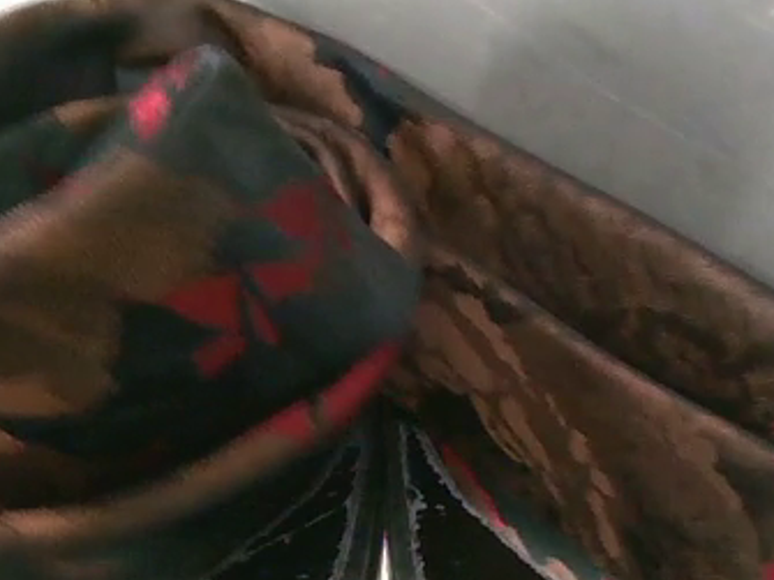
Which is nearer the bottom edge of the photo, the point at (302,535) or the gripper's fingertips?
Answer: The point at (302,535).
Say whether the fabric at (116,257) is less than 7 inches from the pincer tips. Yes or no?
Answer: Yes.
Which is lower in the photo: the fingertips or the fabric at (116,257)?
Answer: The fingertips.
